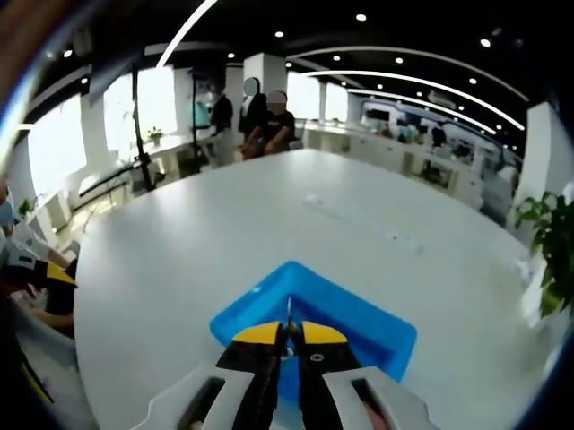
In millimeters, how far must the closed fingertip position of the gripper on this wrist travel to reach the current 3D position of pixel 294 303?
109

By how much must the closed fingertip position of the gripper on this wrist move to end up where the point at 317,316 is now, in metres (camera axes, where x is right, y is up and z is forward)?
(0.029, -0.045, 0.087)

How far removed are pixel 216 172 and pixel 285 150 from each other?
1.491 meters

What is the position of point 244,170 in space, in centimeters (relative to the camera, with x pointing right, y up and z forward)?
(-17.1, 22.1, 68.2)

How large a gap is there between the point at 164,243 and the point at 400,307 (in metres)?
0.427

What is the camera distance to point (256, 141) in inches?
79.26

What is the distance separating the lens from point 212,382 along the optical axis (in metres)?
0.045

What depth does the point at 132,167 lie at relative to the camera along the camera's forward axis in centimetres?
50.9

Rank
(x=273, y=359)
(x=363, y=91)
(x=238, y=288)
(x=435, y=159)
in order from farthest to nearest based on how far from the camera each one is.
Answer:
(x=363, y=91) → (x=435, y=159) → (x=238, y=288) → (x=273, y=359)

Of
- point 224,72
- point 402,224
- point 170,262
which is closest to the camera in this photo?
point 170,262

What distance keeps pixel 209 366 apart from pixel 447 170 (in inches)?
183.34

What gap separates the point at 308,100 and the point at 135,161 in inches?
193.62

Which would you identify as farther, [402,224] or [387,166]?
[387,166]

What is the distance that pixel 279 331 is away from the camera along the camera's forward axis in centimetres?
9.0

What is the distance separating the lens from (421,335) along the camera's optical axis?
0.586 ft

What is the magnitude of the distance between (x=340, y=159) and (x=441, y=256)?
2.314ft

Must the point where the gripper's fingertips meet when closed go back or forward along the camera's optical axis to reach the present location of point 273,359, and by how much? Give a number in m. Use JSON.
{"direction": "back", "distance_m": 0.063}

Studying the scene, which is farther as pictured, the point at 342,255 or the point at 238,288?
the point at 342,255

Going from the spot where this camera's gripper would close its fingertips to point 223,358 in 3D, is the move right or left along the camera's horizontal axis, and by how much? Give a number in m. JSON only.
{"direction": "left", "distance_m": 0.030}

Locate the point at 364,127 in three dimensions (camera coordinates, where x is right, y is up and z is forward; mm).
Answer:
(1954, 2646, 4162)

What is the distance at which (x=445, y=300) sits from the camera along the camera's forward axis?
0.218 metres

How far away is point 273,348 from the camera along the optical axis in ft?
0.229

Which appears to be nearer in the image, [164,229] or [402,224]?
[164,229]

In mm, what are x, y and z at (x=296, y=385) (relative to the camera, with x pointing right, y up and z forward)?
(7, -152, 137)

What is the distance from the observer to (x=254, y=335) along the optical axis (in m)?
0.081

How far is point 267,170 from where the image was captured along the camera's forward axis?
2.237 feet

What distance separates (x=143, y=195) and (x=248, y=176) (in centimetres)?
39.2
